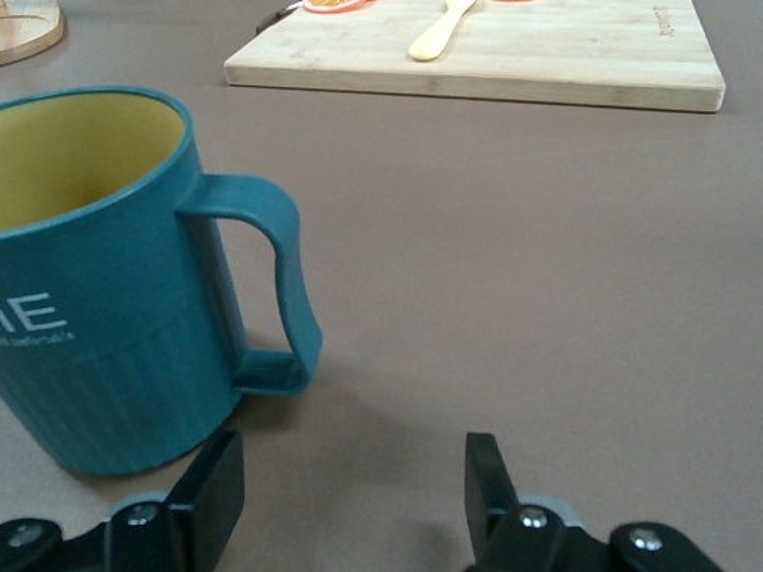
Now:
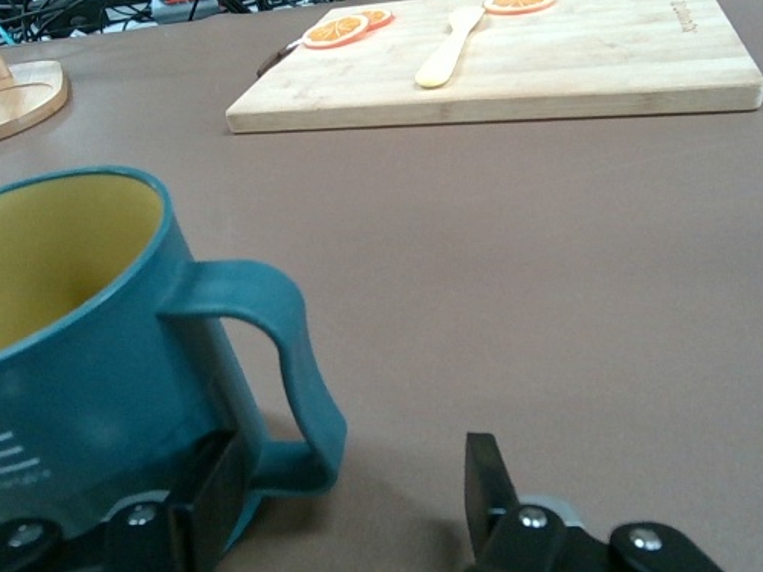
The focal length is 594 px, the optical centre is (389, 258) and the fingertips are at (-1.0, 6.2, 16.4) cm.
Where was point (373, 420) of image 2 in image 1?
[344, 343]
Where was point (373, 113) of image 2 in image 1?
[365, 79]
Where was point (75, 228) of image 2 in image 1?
[95, 139]
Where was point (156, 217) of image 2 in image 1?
[178, 132]
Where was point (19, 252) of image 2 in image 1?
[41, 156]
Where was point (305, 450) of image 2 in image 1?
[285, 358]
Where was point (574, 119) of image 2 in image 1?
[552, 104]
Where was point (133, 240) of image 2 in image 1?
[154, 151]
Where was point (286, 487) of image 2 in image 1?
[264, 386]
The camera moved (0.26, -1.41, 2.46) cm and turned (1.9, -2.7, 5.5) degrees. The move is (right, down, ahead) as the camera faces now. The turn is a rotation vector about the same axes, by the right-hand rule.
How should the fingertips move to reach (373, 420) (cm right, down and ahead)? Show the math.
Same point in image 1: (344, 343)
Lens distortion: small
Corrected for the turn = (344, 343) rotated by (-1.9, 2.7, -5.5) degrees = (381, 366)
Disparity in y = 366 - 420 = -54 px
Pixels from centre = 366 - 258 = 108 px
Depth = (focal length · move down - pixels from centre · move ahead) / disparity = (594 · (-1.41) - 108 · 2.46) / (-54) = (-837.54 - 265.68) / (-54) = -1103.22 / (-54) = 20.4 cm
Right of the camera = (x - centre x) · depth / focal length = (373 - 389) · 20.4 / 594 = -0.5 cm
Down from the camera = (y - centre y) · depth / focal length = (420 - 258) · 20.4 / 594 = 5.6 cm
From the fingertips = (right, down, depth) - fingertips = (-0.5, 5.6, 20.4) - (-1.0, 6.2, 16.4) = (0.5, -0.6, 4.0) cm
Between the fingers? no
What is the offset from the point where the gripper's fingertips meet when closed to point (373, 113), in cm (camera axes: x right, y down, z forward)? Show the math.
Same point in image 1: (365, 79)
Lens distortion: small, but the point shifts too little to triangulate reliably
Depth by eye ≈ 38.0 cm
Right of the camera = (x - centre x) · depth / focal length = (373 - 389) · 38.0 / 594 = -1.0 cm
Down from the camera = (y - centre y) · depth / focal length = (113 - 258) · 38.0 / 594 = -9.3 cm
From the fingertips = (right, down, depth) - fingertips = (-1.0, -9.3, 38.0) - (-1.0, 6.2, 16.4) = (0.0, -15.5, 21.6) cm
Between the fingers? no
